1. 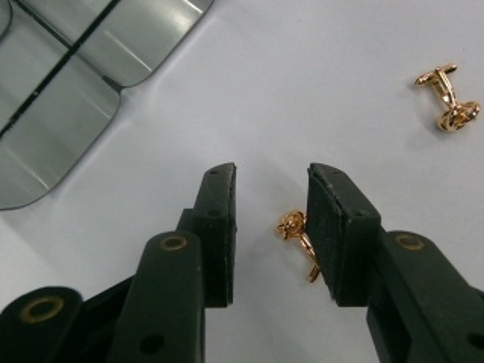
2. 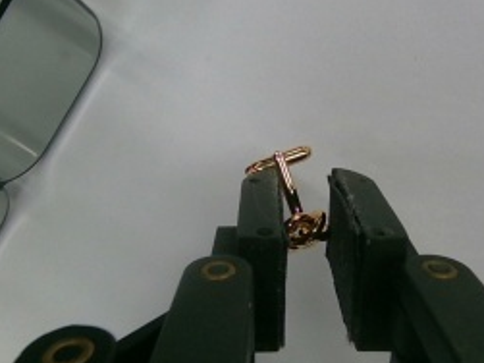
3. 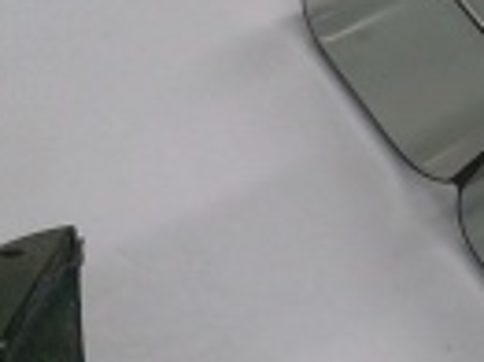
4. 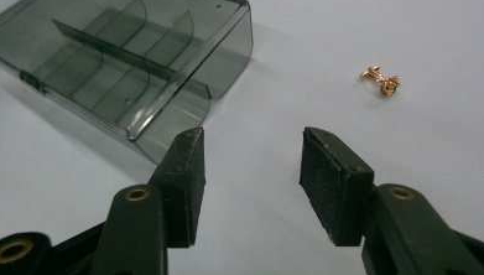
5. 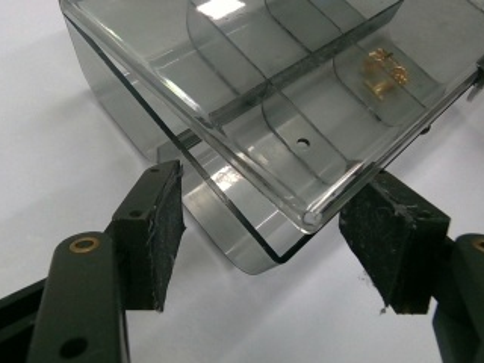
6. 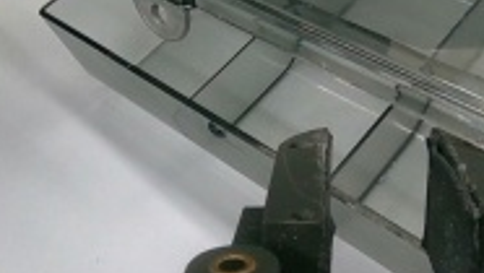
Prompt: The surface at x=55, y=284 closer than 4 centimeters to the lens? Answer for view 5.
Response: No.

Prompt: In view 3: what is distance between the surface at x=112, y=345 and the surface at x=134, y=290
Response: I get 1.2 centimeters.

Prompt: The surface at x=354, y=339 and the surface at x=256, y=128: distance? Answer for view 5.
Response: About 10.4 centimeters.

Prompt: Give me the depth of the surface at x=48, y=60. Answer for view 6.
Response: 27.1 centimeters or so.

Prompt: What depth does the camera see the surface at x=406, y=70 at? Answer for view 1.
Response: The camera is 12.9 centimeters from the surface at x=406, y=70.

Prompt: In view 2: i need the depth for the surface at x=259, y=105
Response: It's 13.7 centimeters away.

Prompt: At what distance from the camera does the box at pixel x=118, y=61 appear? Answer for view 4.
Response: It's 23.1 centimeters away.

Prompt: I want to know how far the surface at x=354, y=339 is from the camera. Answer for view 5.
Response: It's 13.9 centimeters away.

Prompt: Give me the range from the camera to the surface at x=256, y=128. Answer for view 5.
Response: I'd say 16.3 centimeters.

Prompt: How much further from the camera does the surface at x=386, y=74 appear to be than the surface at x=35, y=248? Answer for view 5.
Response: Approximately 7.6 centimeters.

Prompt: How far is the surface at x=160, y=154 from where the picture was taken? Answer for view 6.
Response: That's 21.7 centimeters.

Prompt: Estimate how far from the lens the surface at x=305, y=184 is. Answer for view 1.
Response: I'd estimate 13.0 centimeters.

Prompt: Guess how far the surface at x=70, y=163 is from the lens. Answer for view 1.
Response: The camera is 13.5 centimeters from the surface at x=70, y=163.

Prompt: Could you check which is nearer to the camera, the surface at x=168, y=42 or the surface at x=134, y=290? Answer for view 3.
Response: The surface at x=134, y=290 is nearer.

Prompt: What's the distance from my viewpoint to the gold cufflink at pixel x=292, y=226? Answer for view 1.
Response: The camera is 12.4 centimeters from the gold cufflink at pixel x=292, y=226.

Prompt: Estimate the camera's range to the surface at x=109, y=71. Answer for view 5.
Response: It's 11.7 centimeters away.

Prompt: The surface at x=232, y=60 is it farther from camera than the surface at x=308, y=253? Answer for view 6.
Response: Yes.

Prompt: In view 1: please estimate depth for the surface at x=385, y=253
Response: About 6.9 centimeters.

